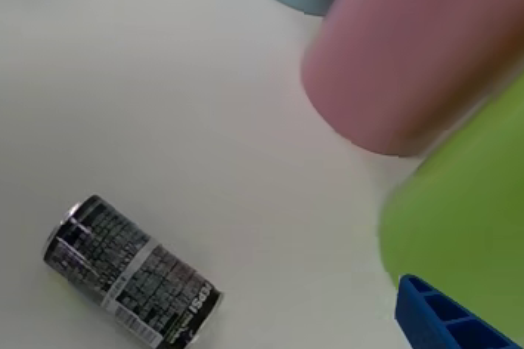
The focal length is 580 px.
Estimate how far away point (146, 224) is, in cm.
41.3
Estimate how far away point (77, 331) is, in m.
0.357
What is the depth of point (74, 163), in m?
0.425
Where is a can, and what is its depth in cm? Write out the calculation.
Position in the image: (155, 296)
Endpoints: (62, 219), (198, 330)
Size in the image = sqrt((198 - 62)^2 + (330 - 219)^2) = 176 px
Real size ≈ 10.3 cm
Depth = focal length * real size / size in the image = 580 * 10.3 / 176 = 33.9 cm
